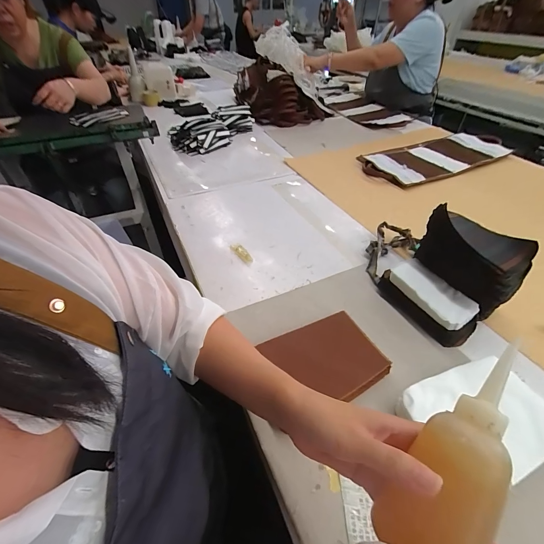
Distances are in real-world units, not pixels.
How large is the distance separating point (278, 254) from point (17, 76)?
1157mm

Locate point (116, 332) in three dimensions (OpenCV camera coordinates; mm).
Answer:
(-140, 55, 257)

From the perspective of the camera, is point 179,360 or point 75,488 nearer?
point 75,488

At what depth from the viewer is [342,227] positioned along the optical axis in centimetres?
77.6

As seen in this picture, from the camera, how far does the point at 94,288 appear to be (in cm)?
24.7

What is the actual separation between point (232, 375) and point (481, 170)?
43.14 inches

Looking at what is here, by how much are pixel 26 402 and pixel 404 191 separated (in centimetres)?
100.8

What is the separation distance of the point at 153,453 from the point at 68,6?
2370 mm

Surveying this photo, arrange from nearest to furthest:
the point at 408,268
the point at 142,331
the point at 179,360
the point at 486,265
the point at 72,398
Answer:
the point at 72,398, the point at 142,331, the point at 179,360, the point at 486,265, the point at 408,268

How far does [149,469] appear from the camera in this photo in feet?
0.80

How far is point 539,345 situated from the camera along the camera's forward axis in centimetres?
48.7

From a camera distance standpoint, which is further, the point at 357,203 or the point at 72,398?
the point at 357,203

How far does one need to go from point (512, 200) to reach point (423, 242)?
1.806ft

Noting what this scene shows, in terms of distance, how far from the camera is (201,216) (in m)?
0.79

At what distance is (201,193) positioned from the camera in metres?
0.87

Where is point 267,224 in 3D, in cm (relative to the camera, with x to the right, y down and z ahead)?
(-1.4, -13.1, 78.0)

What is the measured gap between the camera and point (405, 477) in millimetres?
190

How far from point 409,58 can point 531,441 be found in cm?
152.5

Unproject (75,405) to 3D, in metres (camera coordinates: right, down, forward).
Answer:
(-0.131, 0.088, 0.189)

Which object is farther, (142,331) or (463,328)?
(463,328)

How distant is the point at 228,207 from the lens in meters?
0.84

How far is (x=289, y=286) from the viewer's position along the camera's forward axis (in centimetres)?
60.0

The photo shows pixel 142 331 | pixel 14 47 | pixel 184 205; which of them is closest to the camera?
pixel 142 331
